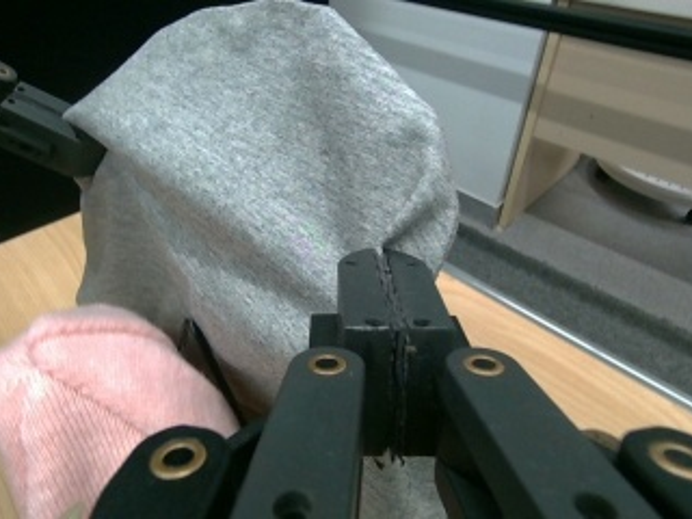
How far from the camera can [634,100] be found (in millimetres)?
1110

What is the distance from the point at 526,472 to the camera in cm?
5.0

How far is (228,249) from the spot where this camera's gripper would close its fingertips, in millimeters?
72

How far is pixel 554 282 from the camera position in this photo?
1.320 metres

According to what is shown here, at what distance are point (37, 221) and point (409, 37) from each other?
1.292 meters

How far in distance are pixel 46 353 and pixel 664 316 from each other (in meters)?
1.424

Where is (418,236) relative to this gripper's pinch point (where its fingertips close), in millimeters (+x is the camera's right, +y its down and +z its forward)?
(15, -13, 29)

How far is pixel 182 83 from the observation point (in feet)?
0.608

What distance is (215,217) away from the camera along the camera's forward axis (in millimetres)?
162

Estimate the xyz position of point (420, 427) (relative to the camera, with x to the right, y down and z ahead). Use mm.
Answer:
(13, 29, 81)

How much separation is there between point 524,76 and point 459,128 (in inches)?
10.03

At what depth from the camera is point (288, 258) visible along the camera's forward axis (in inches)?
5.83

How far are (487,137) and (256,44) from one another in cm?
132.0

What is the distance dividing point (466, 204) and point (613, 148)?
1.518 feet

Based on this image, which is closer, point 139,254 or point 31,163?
point 139,254

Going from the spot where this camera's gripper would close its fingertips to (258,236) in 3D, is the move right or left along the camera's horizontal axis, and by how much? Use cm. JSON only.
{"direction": "left", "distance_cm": 3.6}

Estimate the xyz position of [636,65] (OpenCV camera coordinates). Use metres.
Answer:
(0.664, -0.443, 1.076)

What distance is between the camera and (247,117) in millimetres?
173

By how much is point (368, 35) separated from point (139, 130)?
1.500m

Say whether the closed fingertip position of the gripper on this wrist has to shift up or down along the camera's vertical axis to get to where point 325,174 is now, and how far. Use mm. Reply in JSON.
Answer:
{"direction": "up", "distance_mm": 35}

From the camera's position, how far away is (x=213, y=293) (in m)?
0.167

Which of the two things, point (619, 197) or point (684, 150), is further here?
point (619, 197)

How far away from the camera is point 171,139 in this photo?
0.176m

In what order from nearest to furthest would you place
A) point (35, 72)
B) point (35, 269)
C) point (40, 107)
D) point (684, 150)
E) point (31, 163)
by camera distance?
point (40, 107), point (35, 269), point (684, 150), point (35, 72), point (31, 163)

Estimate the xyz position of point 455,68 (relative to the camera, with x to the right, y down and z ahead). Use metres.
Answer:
(0.314, -0.551, 1.353)

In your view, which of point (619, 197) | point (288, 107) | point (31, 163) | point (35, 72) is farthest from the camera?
point (619, 197)

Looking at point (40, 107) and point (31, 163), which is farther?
point (31, 163)
